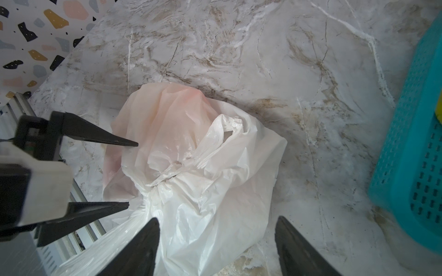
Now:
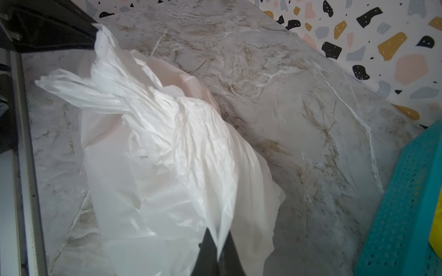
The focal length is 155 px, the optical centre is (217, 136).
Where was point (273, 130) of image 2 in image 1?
[263, 87]
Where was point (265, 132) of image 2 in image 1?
[255, 93]
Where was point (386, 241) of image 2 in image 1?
[391, 158]
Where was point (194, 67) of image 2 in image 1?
[169, 56]
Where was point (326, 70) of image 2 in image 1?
out of view
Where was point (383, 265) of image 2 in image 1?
[387, 181]
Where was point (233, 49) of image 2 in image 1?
[200, 16]
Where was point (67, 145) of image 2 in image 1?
[98, 172]
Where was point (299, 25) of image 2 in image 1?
out of view
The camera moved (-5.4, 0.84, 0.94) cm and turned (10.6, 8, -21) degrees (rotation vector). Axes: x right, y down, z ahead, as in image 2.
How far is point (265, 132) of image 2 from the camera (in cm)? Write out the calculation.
Same point in image 1: (255, 93)
Lens distortion: small
Without the rotation = (255, 93) rotated by (-10.6, -8, 21) degrees = (239, 135)
Disparity in x = 239 - 265 = -26 px
Pixels from centre = 239 - 217 = 22 px
Depth = (focal length × move right - pixels from centre × move ahead) / disparity = (155 × (-5.4) - 22 × 0.94) / (-26) = (-837 - 20.68) / (-26) = -857.68 / (-26) = 33.0 cm
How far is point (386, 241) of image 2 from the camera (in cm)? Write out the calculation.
Same point in image 1: (391, 158)
Lens distortion: small, but non-square pixels can throw off triangulation
Estimated depth ≈ 19.2 cm
